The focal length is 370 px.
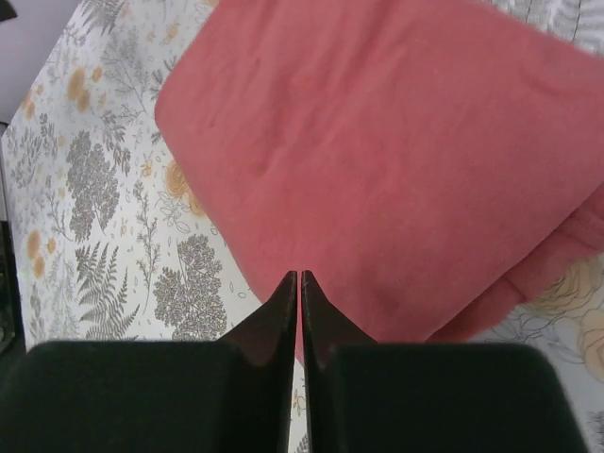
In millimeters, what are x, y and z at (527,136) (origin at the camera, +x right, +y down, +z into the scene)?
(98, -41, 160)

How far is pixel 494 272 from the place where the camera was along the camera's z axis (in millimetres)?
158

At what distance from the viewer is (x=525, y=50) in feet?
0.549

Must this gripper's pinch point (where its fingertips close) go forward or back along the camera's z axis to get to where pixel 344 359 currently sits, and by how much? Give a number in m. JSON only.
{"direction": "back", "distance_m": 0.116}

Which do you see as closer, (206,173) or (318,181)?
(318,181)

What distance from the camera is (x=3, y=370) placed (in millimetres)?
486

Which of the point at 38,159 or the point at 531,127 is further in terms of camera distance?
the point at 38,159

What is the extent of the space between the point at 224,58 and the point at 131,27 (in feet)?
0.779

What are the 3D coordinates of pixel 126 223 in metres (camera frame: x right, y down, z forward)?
(-0.177, -0.008, 0.372)

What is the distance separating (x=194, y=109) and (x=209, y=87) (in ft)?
0.063

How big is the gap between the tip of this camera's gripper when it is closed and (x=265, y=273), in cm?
6.4

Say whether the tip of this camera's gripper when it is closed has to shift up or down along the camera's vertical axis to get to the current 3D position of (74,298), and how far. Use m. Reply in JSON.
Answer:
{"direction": "down", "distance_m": 0.057}

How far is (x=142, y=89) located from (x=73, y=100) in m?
0.162

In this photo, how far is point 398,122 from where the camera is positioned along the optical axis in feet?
0.627

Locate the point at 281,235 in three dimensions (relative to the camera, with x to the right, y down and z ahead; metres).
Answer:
(-0.012, 0.003, 0.211)

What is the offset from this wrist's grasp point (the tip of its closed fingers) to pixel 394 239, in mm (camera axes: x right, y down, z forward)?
(46, -15, 30)

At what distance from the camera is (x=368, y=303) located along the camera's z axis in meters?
0.178

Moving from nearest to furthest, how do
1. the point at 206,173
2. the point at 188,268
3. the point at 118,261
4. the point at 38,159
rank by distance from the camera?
the point at 206,173 → the point at 188,268 → the point at 118,261 → the point at 38,159

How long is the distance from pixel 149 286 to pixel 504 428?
0.348 metres

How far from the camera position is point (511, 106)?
0.544 ft

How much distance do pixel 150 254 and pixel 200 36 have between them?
192 millimetres

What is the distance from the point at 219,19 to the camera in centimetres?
27.2

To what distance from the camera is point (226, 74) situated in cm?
25.8

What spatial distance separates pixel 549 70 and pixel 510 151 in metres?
0.039

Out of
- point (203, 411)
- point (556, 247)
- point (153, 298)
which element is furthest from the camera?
point (153, 298)

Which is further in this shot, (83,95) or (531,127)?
(83,95)

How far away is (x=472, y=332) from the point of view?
16.9 cm
